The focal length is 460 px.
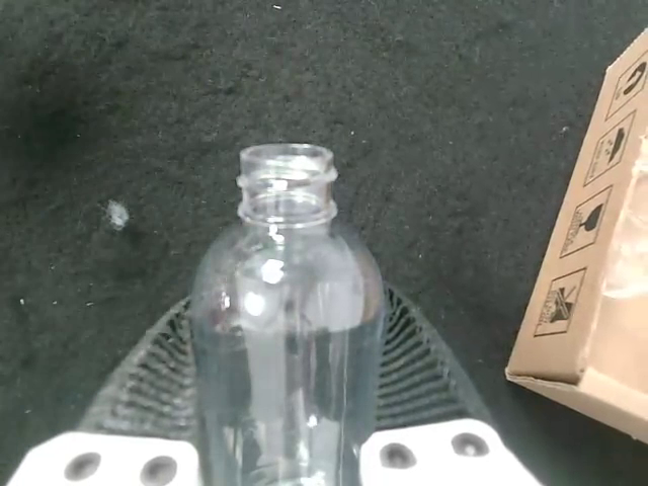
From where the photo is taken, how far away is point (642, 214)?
0.601 ft

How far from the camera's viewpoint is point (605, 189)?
0.516 feet

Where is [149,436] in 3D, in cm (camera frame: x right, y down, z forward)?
(-3.6, 4.2, 9.8)

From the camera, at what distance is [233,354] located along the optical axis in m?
0.12

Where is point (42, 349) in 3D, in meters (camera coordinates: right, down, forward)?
(-0.106, 0.043, 0.177)

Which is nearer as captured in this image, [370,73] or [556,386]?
[556,386]

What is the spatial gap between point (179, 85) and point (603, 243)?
0.582 feet

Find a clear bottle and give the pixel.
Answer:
[286,263]

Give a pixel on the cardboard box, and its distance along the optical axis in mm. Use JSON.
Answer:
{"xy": [592, 263], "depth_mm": 143}

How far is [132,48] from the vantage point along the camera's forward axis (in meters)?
0.21

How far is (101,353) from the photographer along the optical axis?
0.18 m

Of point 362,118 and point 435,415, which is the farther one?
point 362,118

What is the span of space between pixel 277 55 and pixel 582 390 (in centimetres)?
17.5

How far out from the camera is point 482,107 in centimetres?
20.0

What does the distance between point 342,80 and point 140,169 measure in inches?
3.79

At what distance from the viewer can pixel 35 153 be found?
199 millimetres

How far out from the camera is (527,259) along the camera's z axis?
0.596 ft

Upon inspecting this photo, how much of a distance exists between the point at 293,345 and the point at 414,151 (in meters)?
0.11

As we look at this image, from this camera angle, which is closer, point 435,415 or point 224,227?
point 435,415
